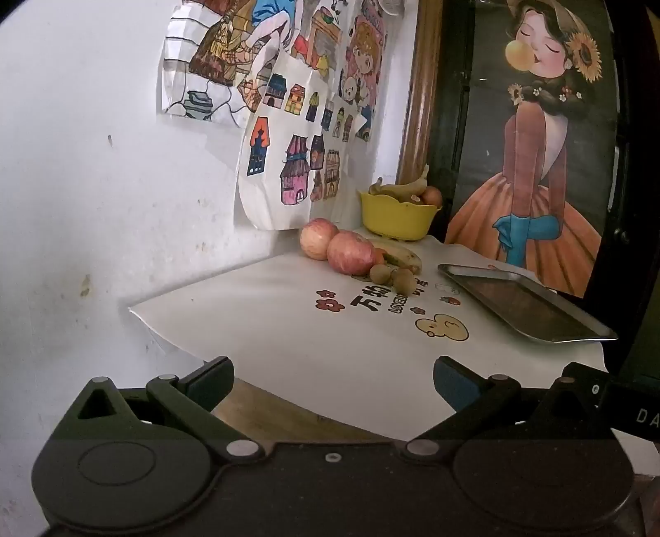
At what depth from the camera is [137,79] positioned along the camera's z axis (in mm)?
179

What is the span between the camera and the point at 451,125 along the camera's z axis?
924 millimetres

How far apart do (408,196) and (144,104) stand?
1.971 feet

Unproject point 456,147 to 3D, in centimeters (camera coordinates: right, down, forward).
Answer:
(43.2, -48.0, 93.9)

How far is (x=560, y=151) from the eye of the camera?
0.78m

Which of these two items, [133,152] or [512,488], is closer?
[512,488]

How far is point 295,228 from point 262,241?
74 mm

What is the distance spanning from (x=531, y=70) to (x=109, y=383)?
1302 mm

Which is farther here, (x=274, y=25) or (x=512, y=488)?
(x=274, y=25)

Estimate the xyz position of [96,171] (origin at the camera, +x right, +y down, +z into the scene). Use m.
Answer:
(-0.190, -0.091, 0.181)

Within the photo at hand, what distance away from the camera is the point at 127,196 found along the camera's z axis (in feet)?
0.72

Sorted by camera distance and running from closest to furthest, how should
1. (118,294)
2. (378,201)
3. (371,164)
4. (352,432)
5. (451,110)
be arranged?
(352,432)
(118,294)
(378,201)
(371,164)
(451,110)

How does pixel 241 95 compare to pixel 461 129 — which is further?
pixel 461 129

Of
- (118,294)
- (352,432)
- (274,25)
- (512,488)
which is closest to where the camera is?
(512,488)

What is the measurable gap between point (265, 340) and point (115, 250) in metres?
0.16

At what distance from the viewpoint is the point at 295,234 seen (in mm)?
525

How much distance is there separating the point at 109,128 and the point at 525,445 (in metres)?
0.30

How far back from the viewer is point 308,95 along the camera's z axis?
0.41 m

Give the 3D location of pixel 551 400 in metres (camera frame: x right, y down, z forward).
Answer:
(0.067, 0.035, 0.072)

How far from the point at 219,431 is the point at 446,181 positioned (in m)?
1.09

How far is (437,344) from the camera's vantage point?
11.16 inches

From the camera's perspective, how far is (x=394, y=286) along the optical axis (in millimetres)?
401

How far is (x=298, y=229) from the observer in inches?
19.85
